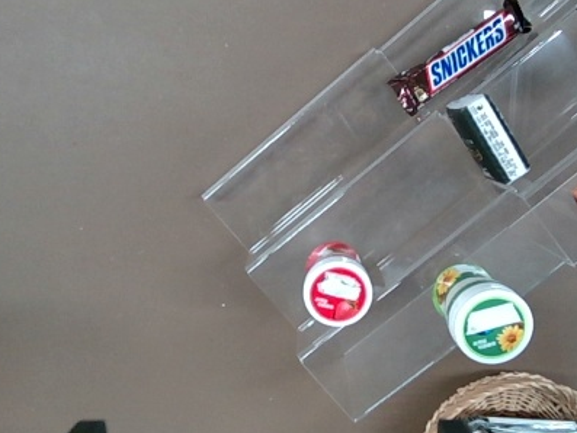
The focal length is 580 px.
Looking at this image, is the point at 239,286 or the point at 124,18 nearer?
the point at 124,18

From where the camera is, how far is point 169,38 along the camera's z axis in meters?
0.573

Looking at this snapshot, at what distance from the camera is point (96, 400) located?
2.122 ft

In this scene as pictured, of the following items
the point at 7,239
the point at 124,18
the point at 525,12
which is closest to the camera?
the point at 525,12

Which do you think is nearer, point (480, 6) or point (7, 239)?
point (480, 6)

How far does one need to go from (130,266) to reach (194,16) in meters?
0.263

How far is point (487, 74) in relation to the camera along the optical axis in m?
0.559

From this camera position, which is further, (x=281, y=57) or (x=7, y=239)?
(x=7, y=239)

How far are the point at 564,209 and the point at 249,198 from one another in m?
0.305

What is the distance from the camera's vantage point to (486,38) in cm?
48.9

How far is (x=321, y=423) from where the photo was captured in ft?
2.105

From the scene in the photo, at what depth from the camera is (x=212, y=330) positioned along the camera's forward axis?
0.626m

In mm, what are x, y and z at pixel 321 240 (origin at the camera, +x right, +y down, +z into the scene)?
(34, 25, 590)

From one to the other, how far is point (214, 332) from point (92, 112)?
25.9 centimetres

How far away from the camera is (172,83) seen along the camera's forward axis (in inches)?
22.86

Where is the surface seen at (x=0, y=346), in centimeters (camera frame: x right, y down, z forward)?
(-31.1, 14.1, 63.9)

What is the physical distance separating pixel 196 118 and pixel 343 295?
276 mm

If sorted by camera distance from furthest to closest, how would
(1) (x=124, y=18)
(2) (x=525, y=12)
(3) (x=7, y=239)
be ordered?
(3) (x=7, y=239)
(1) (x=124, y=18)
(2) (x=525, y=12)

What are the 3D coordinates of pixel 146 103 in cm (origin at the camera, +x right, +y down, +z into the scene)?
(-14.2, -11.2, 58.4)

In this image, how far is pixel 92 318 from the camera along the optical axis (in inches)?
24.75

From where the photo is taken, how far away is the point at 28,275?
0.621 m

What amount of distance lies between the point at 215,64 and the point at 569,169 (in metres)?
0.351

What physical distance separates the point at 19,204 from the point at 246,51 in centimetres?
28.1
